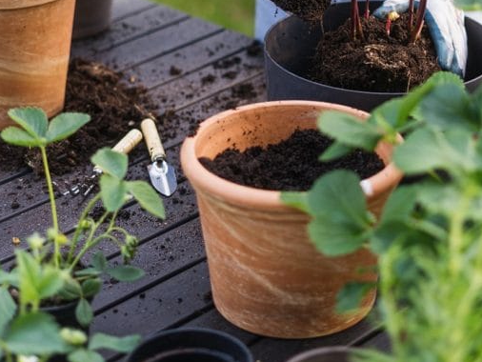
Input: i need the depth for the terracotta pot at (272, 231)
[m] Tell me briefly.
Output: About 1.66 meters from the camera.
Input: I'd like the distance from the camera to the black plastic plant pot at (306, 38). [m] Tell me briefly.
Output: Maybe 2.04 meters.
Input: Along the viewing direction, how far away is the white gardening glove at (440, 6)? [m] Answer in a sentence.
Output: The camera is 2.01 meters from the white gardening glove at (440, 6).
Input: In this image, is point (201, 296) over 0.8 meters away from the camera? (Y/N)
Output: Y.
